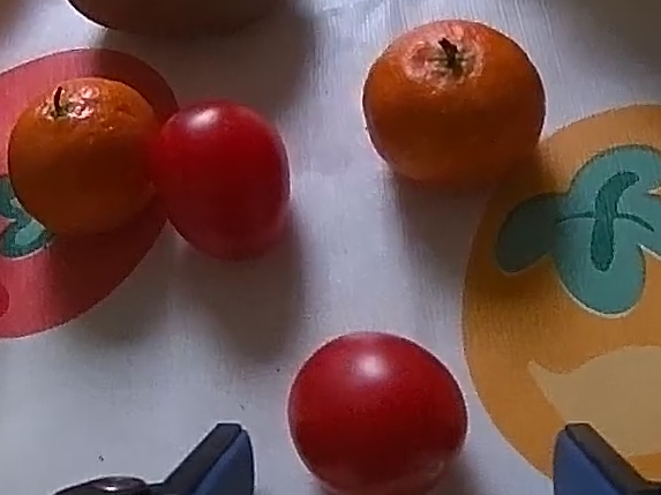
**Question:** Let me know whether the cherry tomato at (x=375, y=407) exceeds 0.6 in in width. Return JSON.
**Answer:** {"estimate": true}

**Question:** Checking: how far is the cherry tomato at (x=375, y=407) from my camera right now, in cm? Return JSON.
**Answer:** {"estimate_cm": 14.6}

